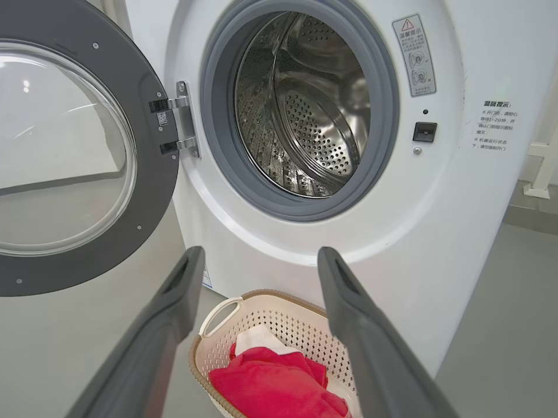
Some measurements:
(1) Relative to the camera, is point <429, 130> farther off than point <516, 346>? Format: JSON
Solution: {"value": false}
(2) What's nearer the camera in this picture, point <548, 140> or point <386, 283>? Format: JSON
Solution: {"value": "point <386, 283>"}
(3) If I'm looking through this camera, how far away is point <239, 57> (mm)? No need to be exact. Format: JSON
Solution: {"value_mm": 489}
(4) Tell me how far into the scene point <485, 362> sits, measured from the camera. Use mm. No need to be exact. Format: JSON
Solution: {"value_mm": 568}
